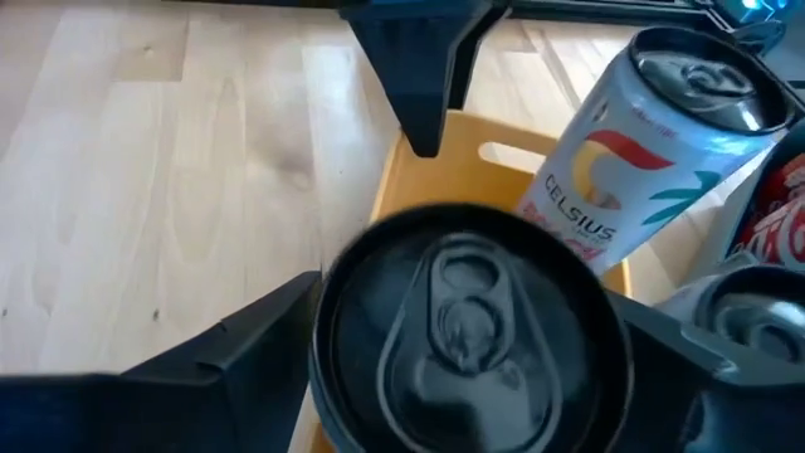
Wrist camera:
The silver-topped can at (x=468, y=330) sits 2.7 centimetres from the gripper's fingertips.
